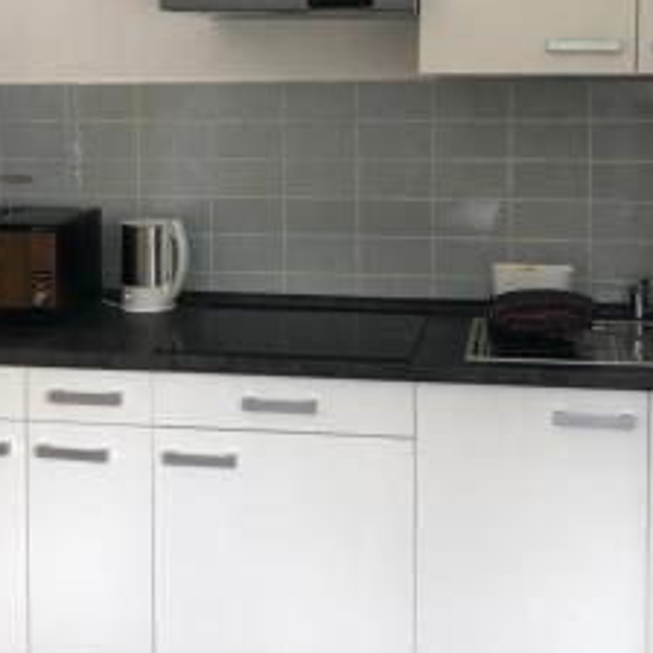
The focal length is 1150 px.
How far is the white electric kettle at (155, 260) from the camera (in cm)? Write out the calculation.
Edges: (155, 218), (155, 313)
Actual size ~ 25.5 cm
Apparent size = 313 - 218 = 95 px
Depth = focal length * actual size / apparent size = 1150 * 25.5 / 95 = 308.7 cm
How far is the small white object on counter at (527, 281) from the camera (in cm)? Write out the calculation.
Edges: (490, 279), (574, 279)
Actual size ~ 21.9 cm
Apparent size = 574 - 490 = 84 px
Depth = focal length * actual size / apparent size = 1150 * 21.9 / 84 = 299.8 cm
